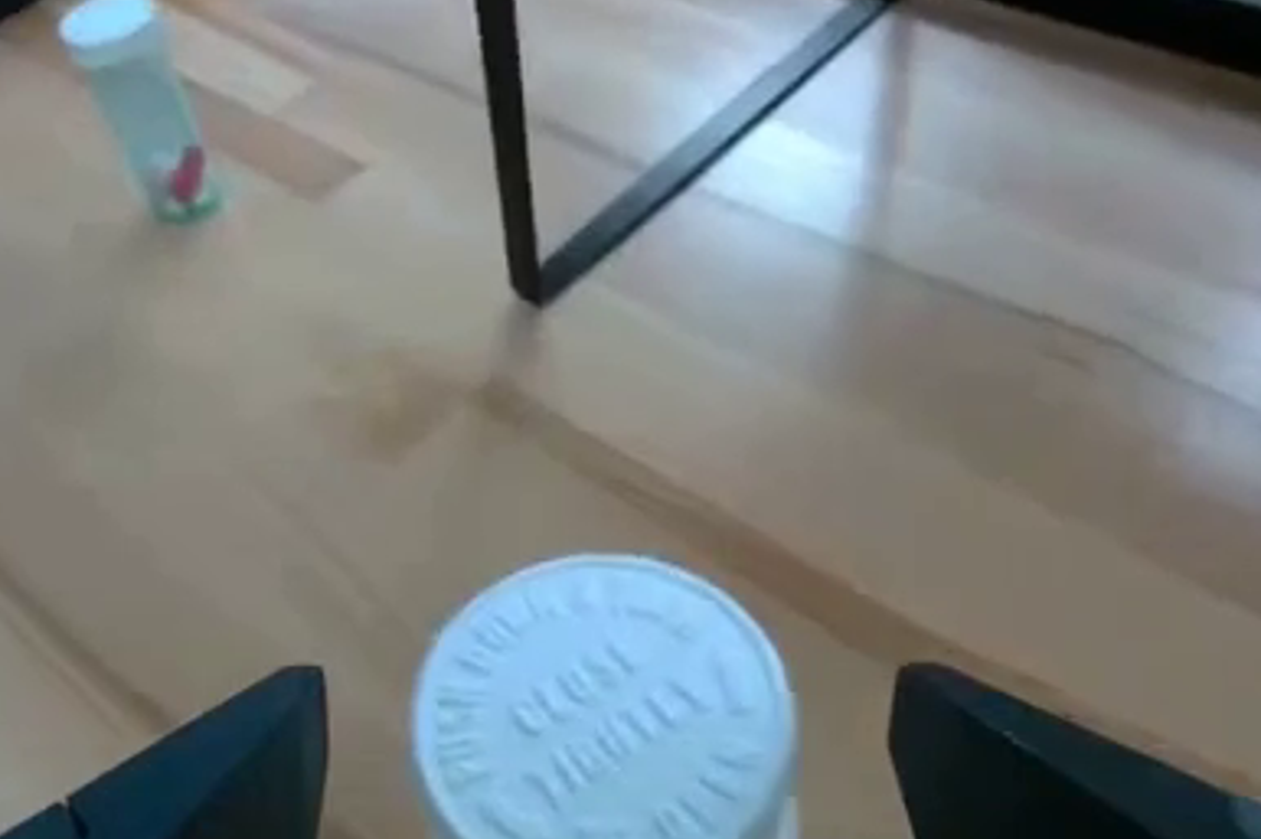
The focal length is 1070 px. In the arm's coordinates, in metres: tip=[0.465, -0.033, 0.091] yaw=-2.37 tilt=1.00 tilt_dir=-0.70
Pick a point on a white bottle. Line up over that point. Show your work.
White bottle: pixel (609, 794)
Spot straight below the gripper: (643, 752)
Error right in the image ≈ -0.003 m
Error up in the image ≈ -0.005 m
Image right, in the arm's axes = (cos(yaw), sin(yaw)) = (cos(-2.37), sin(-2.37)) = (-0.717, -0.697)
Image up, in the arm's axes = (-sin(yaw), cos(yaw)) = (0.697, -0.717)
Move = error right × image right + error up × image up = -0.003 × (-0.717, -0.697) + (-0.005) × (0.697, -0.717) = (-0.001, 0.006) m
New position = tip + move = (0.465, -0.033) + (-0.001, 0.006) = (0.464, -0.027) m
Distance to move = √((-0.001)² + 0.006²) = 0.006 m
Lined up to begin with (within 0.02 m)? 0.006 < 0.02, so yes
